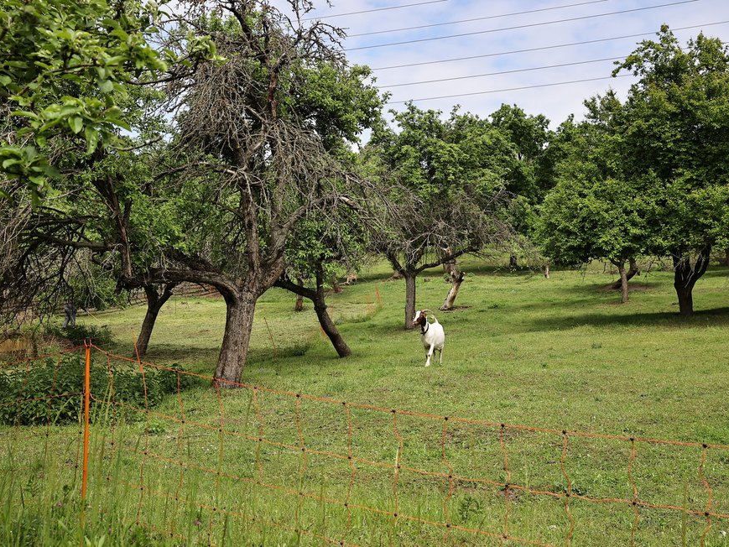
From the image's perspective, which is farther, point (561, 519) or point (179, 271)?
point (179, 271)

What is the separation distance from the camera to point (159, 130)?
16524mm

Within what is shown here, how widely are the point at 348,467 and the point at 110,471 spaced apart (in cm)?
463

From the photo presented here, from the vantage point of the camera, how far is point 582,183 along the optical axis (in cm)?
3058

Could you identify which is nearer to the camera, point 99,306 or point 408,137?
point 99,306

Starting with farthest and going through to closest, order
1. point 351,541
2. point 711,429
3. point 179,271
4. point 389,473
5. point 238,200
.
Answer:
point 238,200 > point 179,271 > point 711,429 > point 389,473 > point 351,541

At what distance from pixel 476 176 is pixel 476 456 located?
914 inches

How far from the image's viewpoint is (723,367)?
1757 centimetres

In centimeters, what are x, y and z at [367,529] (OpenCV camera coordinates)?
(3, 267, 686)

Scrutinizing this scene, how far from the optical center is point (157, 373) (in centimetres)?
1747

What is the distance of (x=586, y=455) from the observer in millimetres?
10244

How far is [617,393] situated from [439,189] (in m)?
18.4

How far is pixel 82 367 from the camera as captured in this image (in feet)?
50.2

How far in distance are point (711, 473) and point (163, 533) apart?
7680 millimetres

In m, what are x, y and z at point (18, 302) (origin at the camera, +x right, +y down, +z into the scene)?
(-9.08, 0.76, 17.48)

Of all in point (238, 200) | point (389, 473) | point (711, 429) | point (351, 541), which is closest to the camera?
point (351, 541)

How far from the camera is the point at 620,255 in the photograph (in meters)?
27.5

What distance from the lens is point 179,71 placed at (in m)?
15.8

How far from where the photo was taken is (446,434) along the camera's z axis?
1184 centimetres

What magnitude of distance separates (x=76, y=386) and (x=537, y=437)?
939 centimetres

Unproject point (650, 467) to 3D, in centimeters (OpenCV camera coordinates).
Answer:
(425, 289, 968)

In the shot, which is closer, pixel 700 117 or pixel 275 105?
pixel 275 105

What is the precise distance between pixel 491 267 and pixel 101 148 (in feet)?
169
